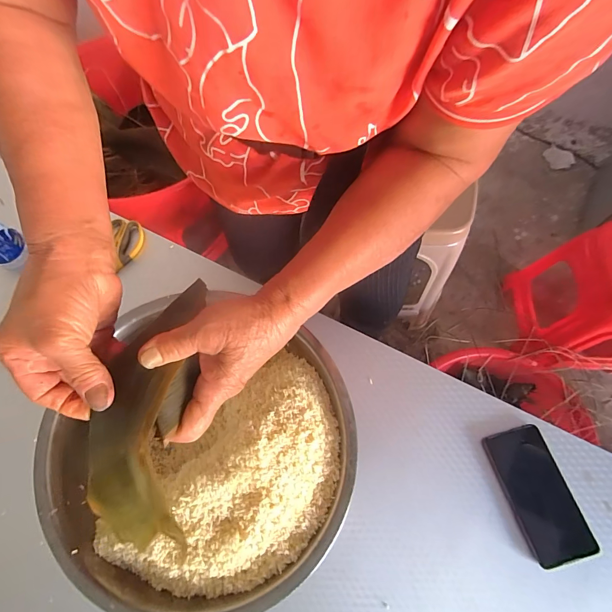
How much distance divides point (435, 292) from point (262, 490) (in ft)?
2.50

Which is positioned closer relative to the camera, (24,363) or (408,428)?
(24,363)

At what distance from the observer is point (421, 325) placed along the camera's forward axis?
1.13 m

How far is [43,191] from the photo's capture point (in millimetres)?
226

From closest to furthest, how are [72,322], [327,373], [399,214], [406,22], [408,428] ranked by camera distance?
[406,22] → [72,322] → [399,214] → [327,373] → [408,428]

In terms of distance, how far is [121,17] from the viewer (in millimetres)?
203

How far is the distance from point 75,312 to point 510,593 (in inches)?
23.14

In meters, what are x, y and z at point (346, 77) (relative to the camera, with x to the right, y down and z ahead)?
(0.022, -0.128, 0.216)

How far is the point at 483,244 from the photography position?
4.123 ft

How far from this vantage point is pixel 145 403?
22.6 cm

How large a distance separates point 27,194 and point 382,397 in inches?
18.63

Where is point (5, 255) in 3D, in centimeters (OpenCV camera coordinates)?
(-51.0, -8.2, 56.4)

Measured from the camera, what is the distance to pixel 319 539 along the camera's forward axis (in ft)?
1.20

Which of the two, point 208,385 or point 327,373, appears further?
point 327,373

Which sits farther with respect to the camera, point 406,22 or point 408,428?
point 408,428

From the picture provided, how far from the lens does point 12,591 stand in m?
0.40

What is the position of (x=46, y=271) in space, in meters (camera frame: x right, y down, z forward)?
(-0.164, -0.021, 0.211)

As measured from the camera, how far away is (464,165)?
28.2 centimetres

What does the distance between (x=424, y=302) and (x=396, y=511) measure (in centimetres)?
63.7

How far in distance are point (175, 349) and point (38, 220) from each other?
0.12 meters

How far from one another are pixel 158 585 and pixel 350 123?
0.49m

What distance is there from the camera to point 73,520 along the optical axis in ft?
1.24

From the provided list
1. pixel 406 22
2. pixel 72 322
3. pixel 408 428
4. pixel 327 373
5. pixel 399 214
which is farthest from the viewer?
pixel 408 428
